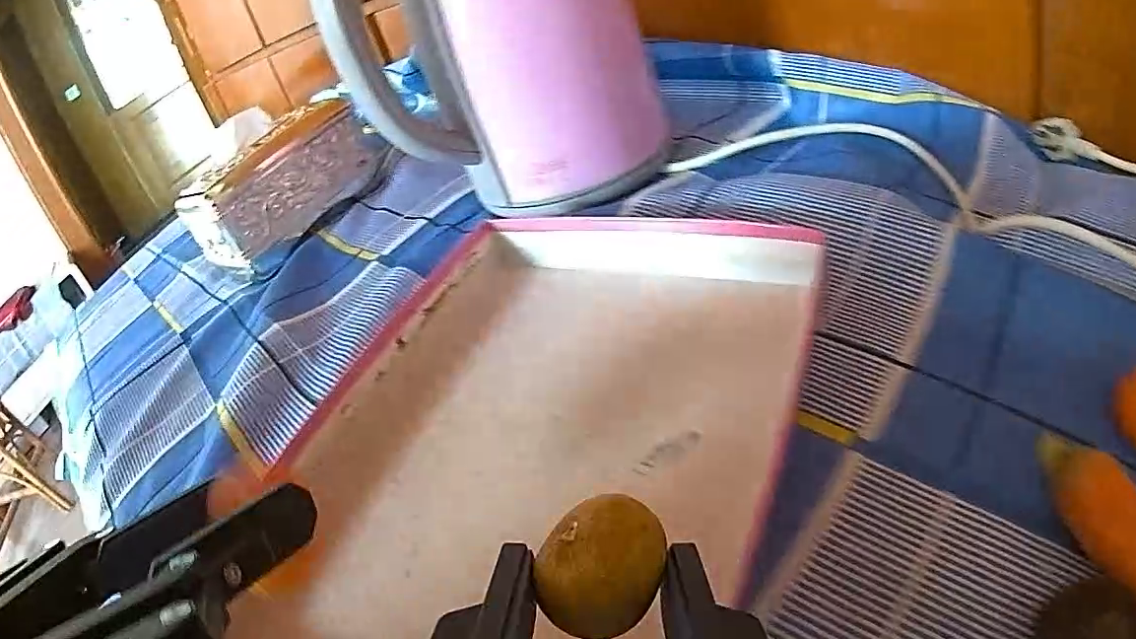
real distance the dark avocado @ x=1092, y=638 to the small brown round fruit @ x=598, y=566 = 5.8 inches.
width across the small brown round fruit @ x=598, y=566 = 1.1 inches.
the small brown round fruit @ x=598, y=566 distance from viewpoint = 4.1 inches.
